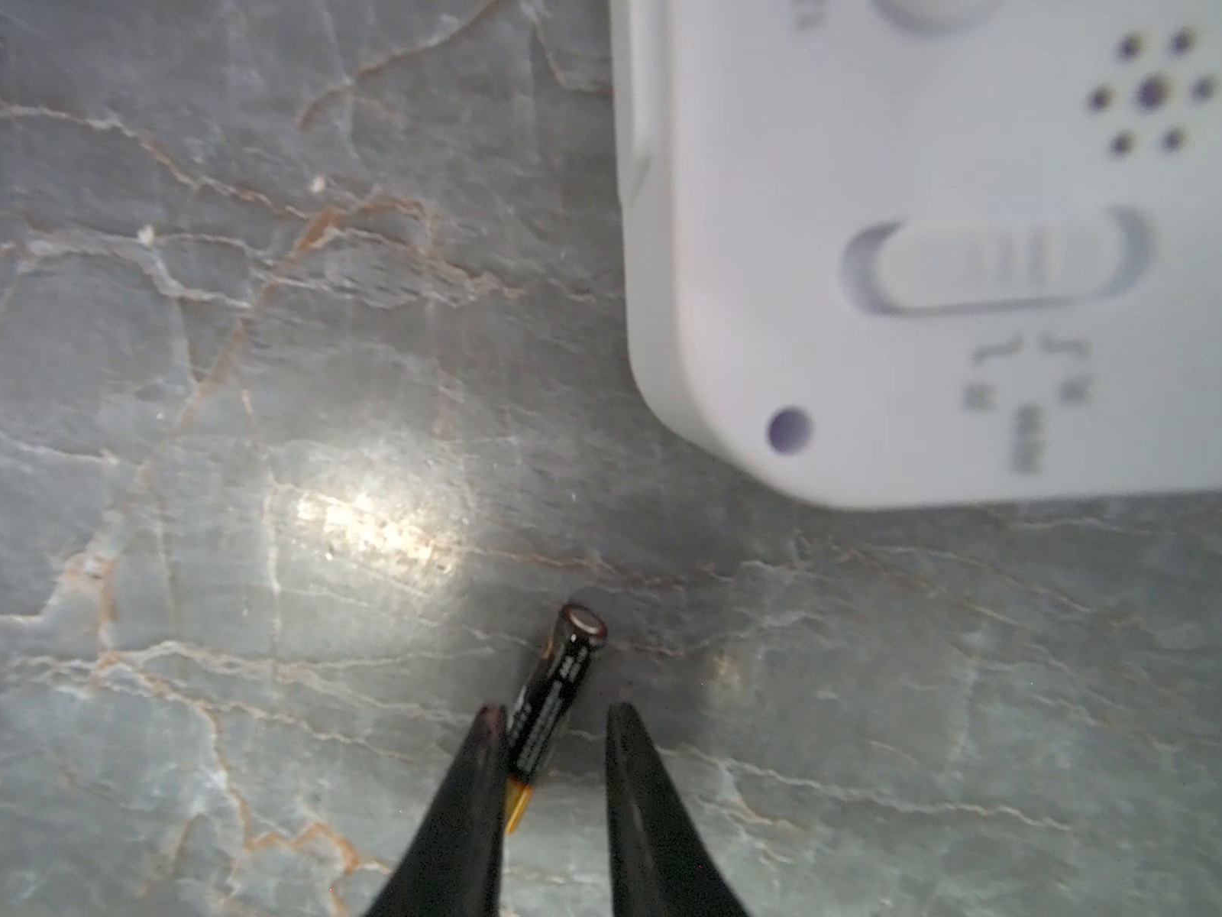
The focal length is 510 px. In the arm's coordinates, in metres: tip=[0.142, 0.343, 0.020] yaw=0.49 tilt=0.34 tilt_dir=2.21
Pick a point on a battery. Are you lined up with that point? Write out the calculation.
Battery: at (557, 689)
Where the gripper would land: (556, 715)
Gap right in the image ≈ 0.000 m
Gap up in the image ≈ 0.004 m
Image right, in the arm's axes = (cos(yaw), sin(yaw)) = (cos(0.49), sin(0.49)) = (0.882, 0.471)
Image up, in the arm's axes = (-sin(yaw), cos(yaw)) = (-0.471, 0.882)
Move = gap right · image right + gap up · image up = 0.000 · (0.882, 0.471) + 0.004 · (-0.471, 0.882) = (-0.002, 0.004) m
New position = tip + move = (0.142, 0.343) + (-0.002, 0.004) = (0.140, 0.347) m
Length of the move = √((-0.002)² + 0.004²) = 0.004 m
Lined up (within 0.02 m)? 0.004 < 0.02, so yes
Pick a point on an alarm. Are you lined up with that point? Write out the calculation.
Alarm: at (964, 238)
Where the gripper would land: (556, 715)
Gap right in the image ≈ 0.038 m
Gap up in the image ≈ 0.074 m
Image right, in the arm's axes = (cos(yaw), sin(yaw)) = (cos(0.49), sin(0.49)) = (0.882, 0.471)
Image up, in the arm's axes = (-sin(yaw), cos(yaw)) = (-0.471, 0.882)
Move = gap right · image right + gap up · image up = 0.038 · (0.882, 0.471) + 0.074 · (-0.471, 0.882) = (-0.001, 0.083) m
New position = tip + move = (0.142, 0.343) + (-0.001, 0.083) = (0.141, 0.426) m
Length of the move = √((-0.001)² + 0.083²) = 0.083 m
Lined up (within 0.02 m)? 0.083 ≥ 0.02, so no
